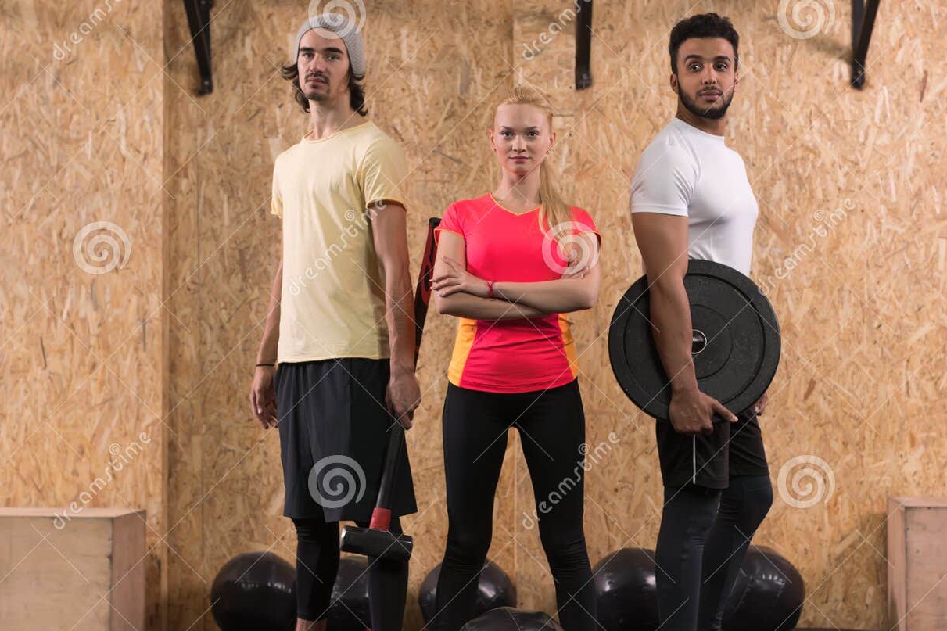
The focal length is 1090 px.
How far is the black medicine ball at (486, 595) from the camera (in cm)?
339.1
